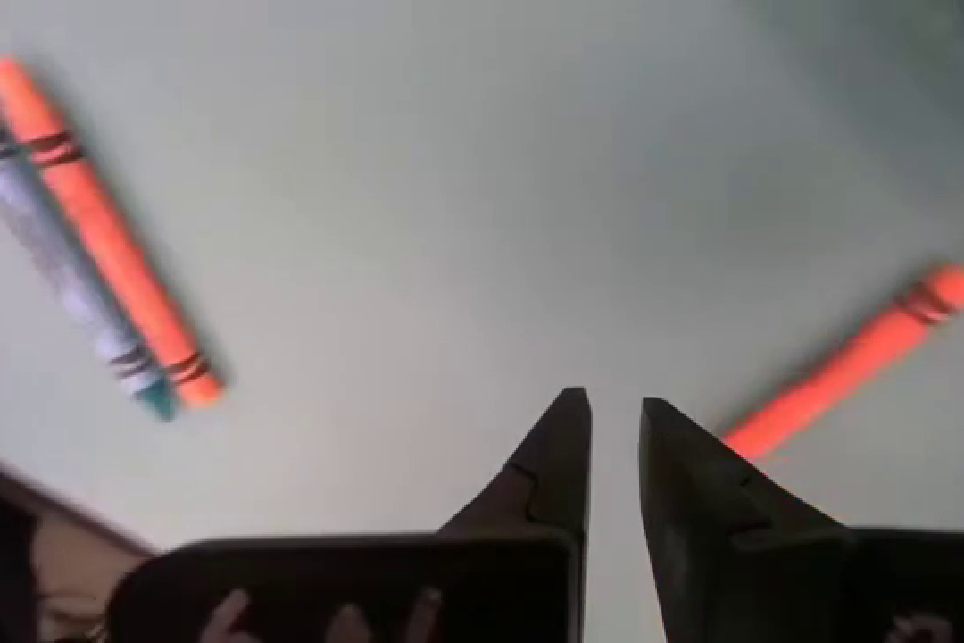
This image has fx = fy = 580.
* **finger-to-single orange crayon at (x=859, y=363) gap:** 67 millimetres
